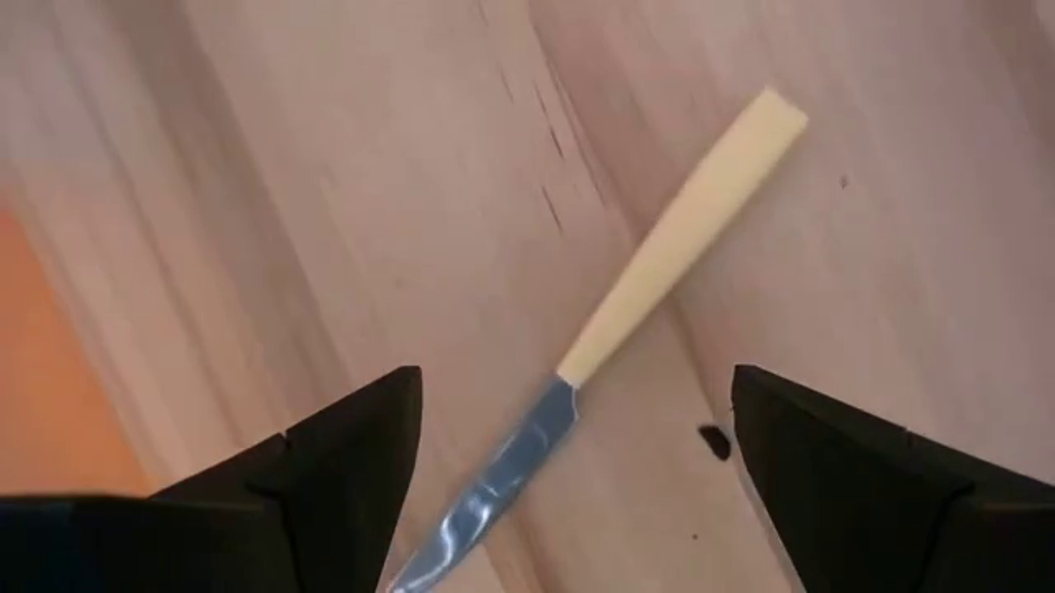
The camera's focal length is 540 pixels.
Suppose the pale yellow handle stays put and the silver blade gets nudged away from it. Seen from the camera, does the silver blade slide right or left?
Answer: left
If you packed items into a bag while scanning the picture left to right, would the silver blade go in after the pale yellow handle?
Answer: no
